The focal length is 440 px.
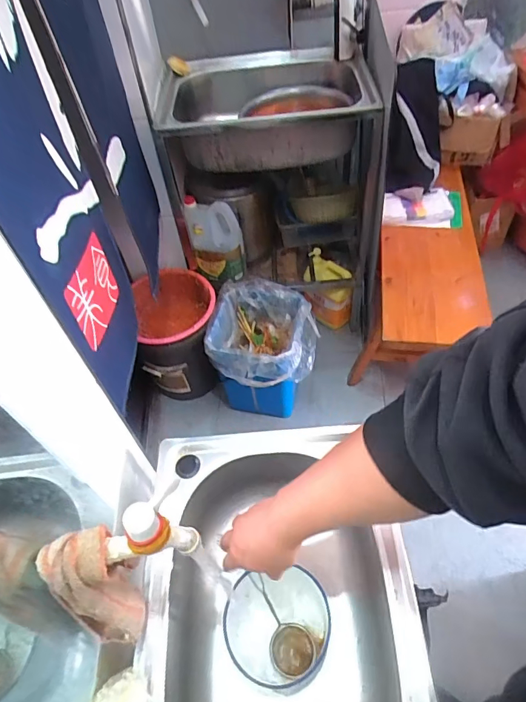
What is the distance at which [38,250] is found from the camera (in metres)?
0.609

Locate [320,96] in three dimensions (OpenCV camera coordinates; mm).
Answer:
(173, -762, 1318)

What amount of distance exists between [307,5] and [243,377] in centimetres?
113.7

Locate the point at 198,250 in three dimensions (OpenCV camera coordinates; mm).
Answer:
(-206, -322, 1405)

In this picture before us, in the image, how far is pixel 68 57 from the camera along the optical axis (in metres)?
0.898

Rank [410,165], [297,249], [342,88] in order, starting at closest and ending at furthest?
1. [342,88]
2. [410,165]
3. [297,249]

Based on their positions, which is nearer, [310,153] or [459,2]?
[310,153]

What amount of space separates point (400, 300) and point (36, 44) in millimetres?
1008

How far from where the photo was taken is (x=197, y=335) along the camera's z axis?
1.314 m

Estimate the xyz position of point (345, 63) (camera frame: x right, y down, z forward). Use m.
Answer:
(0.239, -0.830, 1.272)

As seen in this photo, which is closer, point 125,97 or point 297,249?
point 125,97

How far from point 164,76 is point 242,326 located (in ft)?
2.493

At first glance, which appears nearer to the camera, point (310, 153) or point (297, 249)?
point (310, 153)

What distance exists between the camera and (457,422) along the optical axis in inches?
11.77

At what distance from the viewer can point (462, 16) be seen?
1435 millimetres

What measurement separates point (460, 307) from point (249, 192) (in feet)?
2.433

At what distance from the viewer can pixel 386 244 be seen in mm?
1457

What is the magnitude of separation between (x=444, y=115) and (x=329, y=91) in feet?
1.433

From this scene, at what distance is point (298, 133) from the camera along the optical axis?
1.117 m

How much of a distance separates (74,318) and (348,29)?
107.3cm

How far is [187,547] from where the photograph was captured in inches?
16.31

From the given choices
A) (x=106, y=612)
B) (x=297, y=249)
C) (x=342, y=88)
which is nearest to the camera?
(x=106, y=612)

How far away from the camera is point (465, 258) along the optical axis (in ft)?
4.976
